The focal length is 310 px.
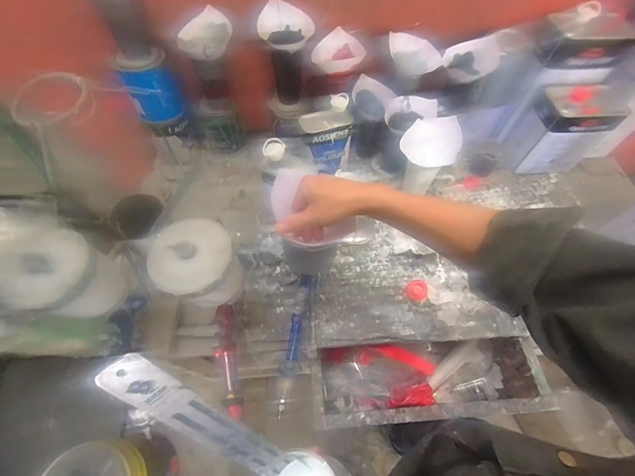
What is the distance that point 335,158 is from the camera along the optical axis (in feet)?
2.376

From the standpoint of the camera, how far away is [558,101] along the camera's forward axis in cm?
69.8

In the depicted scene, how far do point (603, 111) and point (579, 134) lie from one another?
0.187 ft

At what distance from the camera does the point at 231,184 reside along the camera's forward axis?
2.641ft

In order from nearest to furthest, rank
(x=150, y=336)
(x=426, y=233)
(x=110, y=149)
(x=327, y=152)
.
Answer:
1. (x=426, y=233)
2. (x=150, y=336)
3. (x=327, y=152)
4. (x=110, y=149)

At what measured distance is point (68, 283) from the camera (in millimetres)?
355

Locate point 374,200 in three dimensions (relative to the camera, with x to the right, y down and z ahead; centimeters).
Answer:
(6.5, -4.2, 34.7)

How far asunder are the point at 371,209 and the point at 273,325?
37.9cm

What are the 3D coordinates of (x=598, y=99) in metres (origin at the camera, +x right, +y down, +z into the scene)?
(0.624, -0.307, 0.682)

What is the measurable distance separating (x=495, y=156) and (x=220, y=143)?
731mm

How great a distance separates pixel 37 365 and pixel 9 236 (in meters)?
0.815

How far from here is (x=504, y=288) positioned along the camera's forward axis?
288mm

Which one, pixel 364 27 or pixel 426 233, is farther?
pixel 364 27

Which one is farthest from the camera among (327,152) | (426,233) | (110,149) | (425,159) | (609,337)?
(110,149)

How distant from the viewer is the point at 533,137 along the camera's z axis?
75.9 cm

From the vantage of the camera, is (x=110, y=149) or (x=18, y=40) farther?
(x=110, y=149)

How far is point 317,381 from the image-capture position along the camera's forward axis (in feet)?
2.108

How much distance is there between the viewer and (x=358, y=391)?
2.445ft

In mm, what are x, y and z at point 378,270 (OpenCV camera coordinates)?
(134, 72, 675)

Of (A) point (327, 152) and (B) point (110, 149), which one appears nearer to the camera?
(A) point (327, 152)

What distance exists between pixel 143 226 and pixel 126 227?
28 millimetres

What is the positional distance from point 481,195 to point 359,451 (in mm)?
1061

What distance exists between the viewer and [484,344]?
2.568 ft
